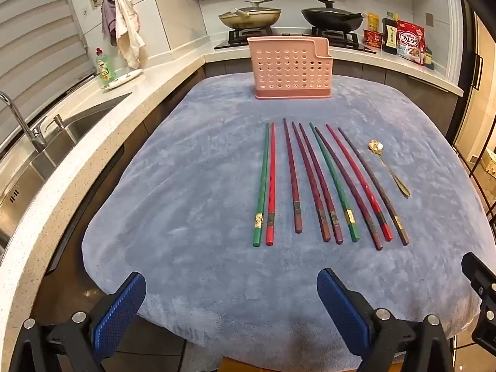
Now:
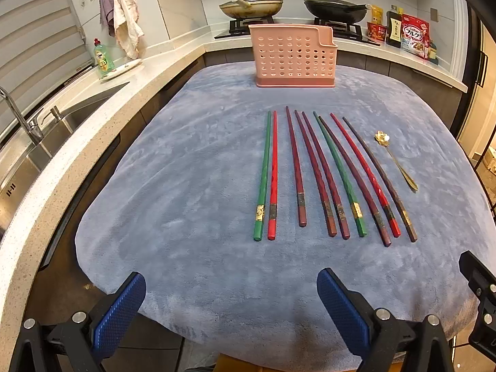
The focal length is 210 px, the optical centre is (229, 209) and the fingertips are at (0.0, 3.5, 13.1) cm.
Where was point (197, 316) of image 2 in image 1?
[200, 317]
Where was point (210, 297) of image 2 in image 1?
[213, 299]
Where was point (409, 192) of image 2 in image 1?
[401, 198]
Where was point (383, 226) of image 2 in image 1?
[375, 231]
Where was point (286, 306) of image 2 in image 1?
[284, 306]
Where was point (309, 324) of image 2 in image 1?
[306, 323]
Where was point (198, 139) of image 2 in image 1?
[199, 151]
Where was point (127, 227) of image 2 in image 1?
[134, 234]
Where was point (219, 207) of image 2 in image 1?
[221, 215]
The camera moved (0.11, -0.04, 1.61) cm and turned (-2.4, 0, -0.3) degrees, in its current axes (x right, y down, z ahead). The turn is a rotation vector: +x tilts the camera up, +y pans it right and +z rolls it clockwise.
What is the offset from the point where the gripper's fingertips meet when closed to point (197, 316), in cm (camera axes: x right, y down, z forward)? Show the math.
In image 1: (200, 317)
Lens distortion: significant, but it mostly cancels in the depth
With the camera's turn undone = (200, 317) rotated by (2.4, 0, 0.3) degrees = (200, 306)
Parallax in y = 306 - 316 = -10 px
Pixels from centre = 306 - 209 = 97 px
Depth = (focal length × move down - pixels from centre × move ahead) / parallax = (210 × (-0.04) - 97 × 1.61) / (-10) = (-8.4 - 156.17) / (-10) = -164.57 / (-10) = 16.5 cm
Right of the camera ≈ -2.8 cm
Down from the camera ≈ 9.4 cm
From the fingertips = (right, down, depth) - fingertips = (-2.8, 9.4, 16.5) - (0.0, 3.5, 13.1) = (-2.8, 5.9, 3.4) cm
Would the fingertips close on that exact spot? no
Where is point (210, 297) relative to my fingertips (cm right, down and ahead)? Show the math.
In image 1: (213, 299)
Lens distortion: small
With the camera's turn undone = (213, 299) rotated by (2.4, 0, 0.3) degrees = (213, 289)
Parallax in y = 289 - 297 = -8 px, too small to triangulate
Estimated depth ≈ 18.0 cm
Right of the camera ≈ -1.7 cm
Down from the camera ≈ 8.0 cm
From the fingertips = (right, down, depth) - fingertips = (-1.7, 8.0, 18.0) - (0.0, 3.5, 13.1) = (-1.7, 4.5, 4.9) cm
Would the fingertips close on that exact spot? no
